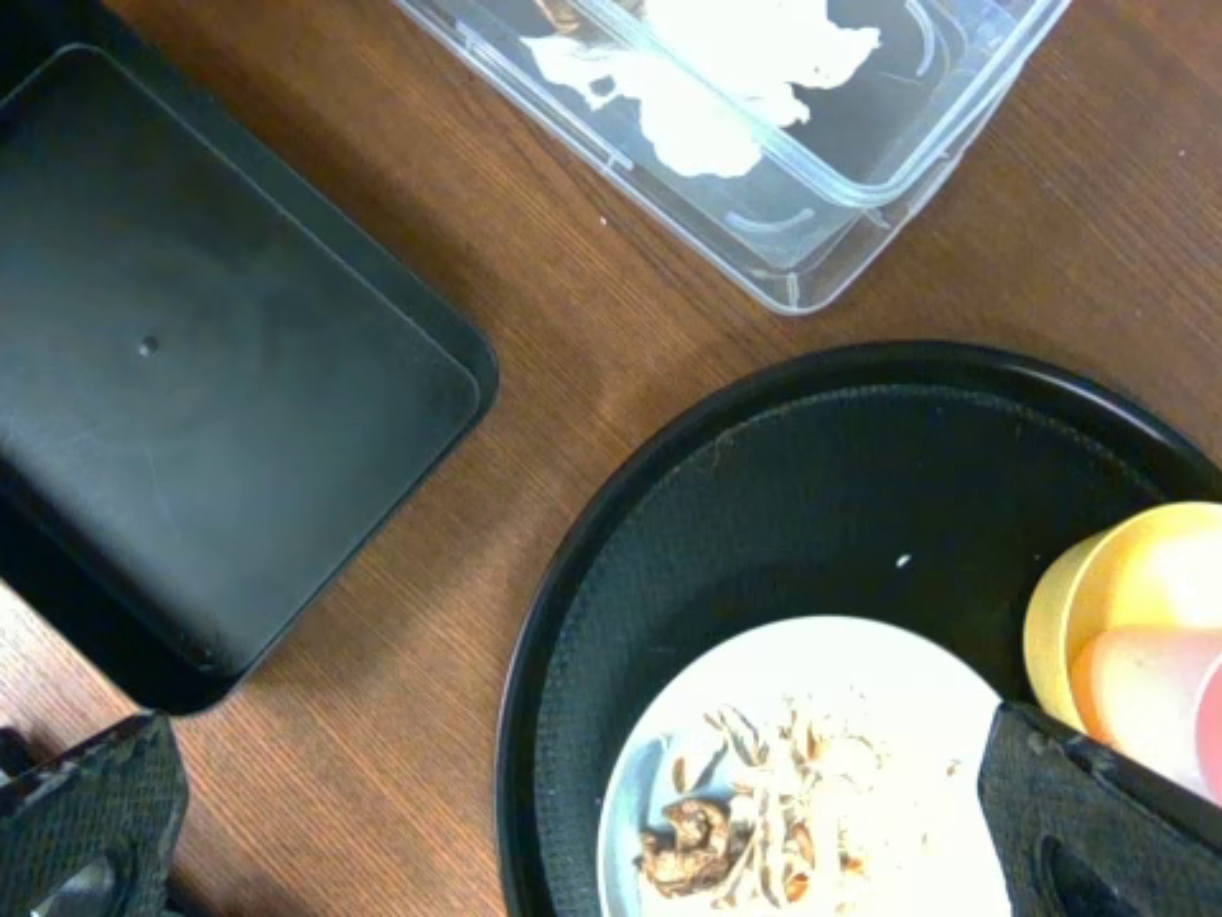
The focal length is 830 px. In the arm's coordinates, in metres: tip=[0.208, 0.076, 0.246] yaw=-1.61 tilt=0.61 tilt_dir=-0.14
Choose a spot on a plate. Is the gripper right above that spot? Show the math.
Plate: pixel (810, 658)
Where the gripper would land: (543, 632)
Gap right in the image ≈ 0.110 m
Gap up in the image ≈ -0.010 m
Image right, in the arm's axes = (cos(yaw), sin(yaw)) = (cos(-1.61), sin(-1.61)) = (-0.039, -0.999)
Image up, in the arm's axes = (-sin(yaw), cos(yaw)) = (0.999, -0.039)
Move = gap right · image right + gap up · image up = 0.110 · (-0.039, -0.999) + (-0.010) · (0.999, -0.039) = (-0.014, -0.110) m
New position = tip + move = (0.208, 0.076) + (-0.014, -0.110) = (0.194, -0.034) m
Distance to move = √((-0.014)² + (-0.110)²) = 0.111 m
Lined up (within 0.02 m)? 0.111 ≥ 0.02, so no
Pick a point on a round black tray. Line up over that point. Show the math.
Round black tray: pixel (879, 482)
Where the gripper would land: (543, 632)
Gap right in the image ≈ 0.147 m
Gap up in the image ≈ 0.065 m
Image right, in the arm's axes = (cos(yaw), sin(yaw)) = (cos(-1.61), sin(-1.61)) = (-0.039, -0.999)
Image up, in the arm's axes = (-sin(yaw), cos(yaw)) = (0.999, -0.039)
Move = gap right · image right + gap up · image up = 0.147 · (-0.039, -0.999) + 0.065 · (0.999, -0.039) = (0.059, -0.149) m
New position = tip + move = (0.208, 0.076) + (0.059, -0.149) = (0.267, -0.073) m
Distance to move = √(0.059² + (-0.149)²) = 0.160 m
Lined up already (within 0.02 m)? 0.160 ≥ 0.02, so no
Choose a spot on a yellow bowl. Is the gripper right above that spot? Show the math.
Yellow bowl: pixel (1195, 564)
Where the gripper would land: (543, 632)
Gap right in the image ≈ 0.267 m
Gap up in the image ≈ 0.029 m
Image right, in the arm's axes = (cos(yaw), sin(yaw)) = (cos(-1.61), sin(-1.61)) = (-0.039, -0.999)
Image up, in the arm's axes = (-sin(yaw), cos(yaw)) = (0.999, -0.039)
Move = gap right · image right + gap up · image up = 0.267 · (-0.039, -0.999) + 0.029 · (0.999, -0.039) = (0.019, -0.268) m
New position = tip + move = (0.208, 0.076) + (0.019, -0.268) = (0.227, -0.192) m
Distance to move = √(0.019² + (-0.268)²) = 0.269 m
Lined up (within 0.02 m)? 0.269 ≥ 0.02, so no
